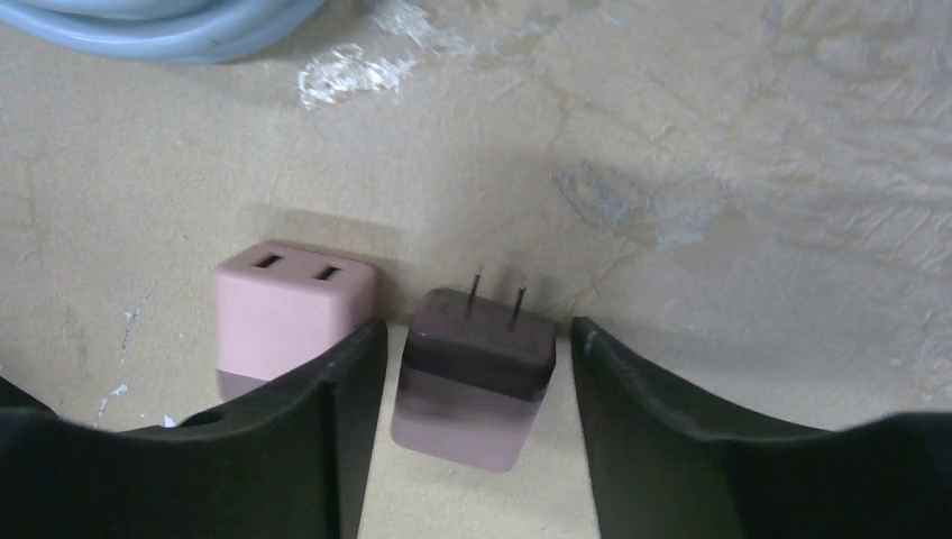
how far left-right is the pink socket block seen at <295, 292> relative to the hand
Answer in inches. Use a full sentence.
Answer: To be in line with the pink socket block seen at <295, 292>, the fingertips should slide 1.9 inches left.
